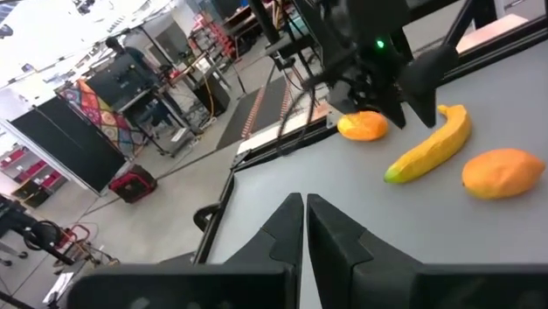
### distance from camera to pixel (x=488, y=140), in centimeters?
It's 39.6 centimeters away.

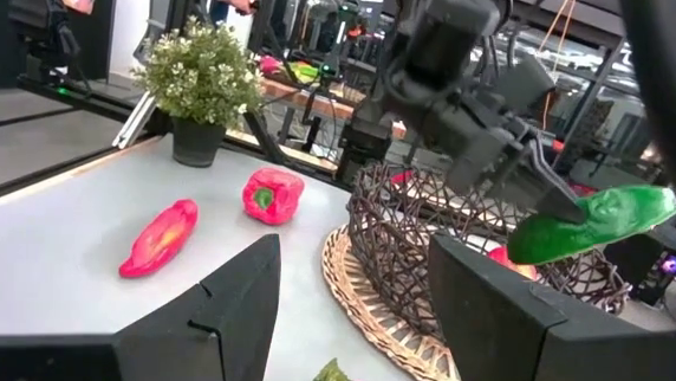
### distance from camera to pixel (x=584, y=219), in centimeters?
It's 31.6 centimeters away.

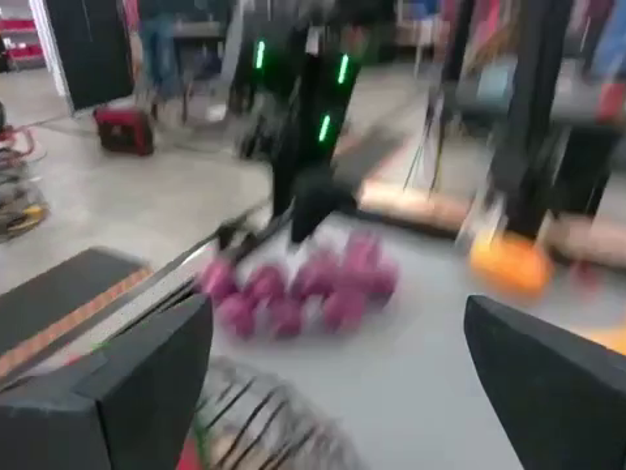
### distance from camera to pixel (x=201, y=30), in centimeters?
It's 373.5 centimeters away.

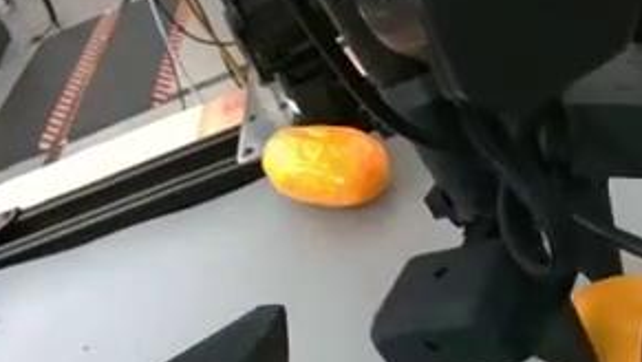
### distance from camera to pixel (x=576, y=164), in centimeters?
It's 24.9 centimeters away.

